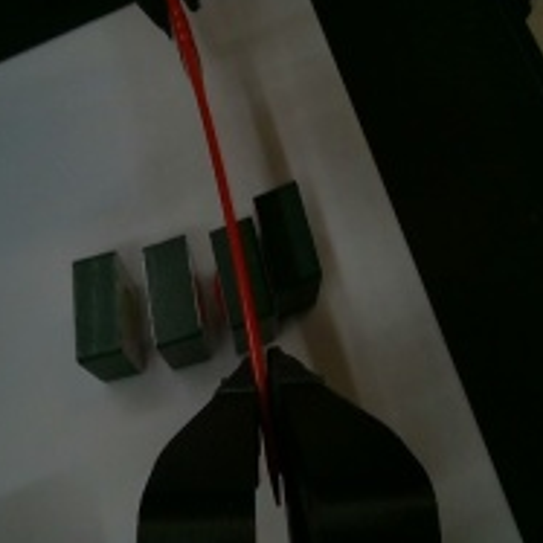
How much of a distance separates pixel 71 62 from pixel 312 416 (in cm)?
23.5

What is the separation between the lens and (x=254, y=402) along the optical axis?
10.2 centimetres

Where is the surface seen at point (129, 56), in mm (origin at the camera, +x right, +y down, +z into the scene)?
(-82, -93, 257)

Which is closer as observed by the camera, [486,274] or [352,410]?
[352,410]

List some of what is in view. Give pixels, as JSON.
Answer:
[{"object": "red knife", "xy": [190, 62]}]

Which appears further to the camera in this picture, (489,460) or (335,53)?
(335,53)

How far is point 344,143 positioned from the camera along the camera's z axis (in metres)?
0.240

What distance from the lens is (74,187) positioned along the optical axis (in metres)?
0.235

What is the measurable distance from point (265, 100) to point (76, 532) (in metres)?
0.188

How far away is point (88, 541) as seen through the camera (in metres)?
0.189

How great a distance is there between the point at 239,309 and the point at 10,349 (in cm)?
12.2

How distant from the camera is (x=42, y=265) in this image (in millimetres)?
224

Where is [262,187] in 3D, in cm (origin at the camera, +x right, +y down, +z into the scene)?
(-0.5, -3.2, 23.4)

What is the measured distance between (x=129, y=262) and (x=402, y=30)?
17.8cm

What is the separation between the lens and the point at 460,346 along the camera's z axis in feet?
0.694

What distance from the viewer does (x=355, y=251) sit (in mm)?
224

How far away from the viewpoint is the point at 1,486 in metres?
0.195

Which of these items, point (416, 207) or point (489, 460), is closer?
point (489, 460)
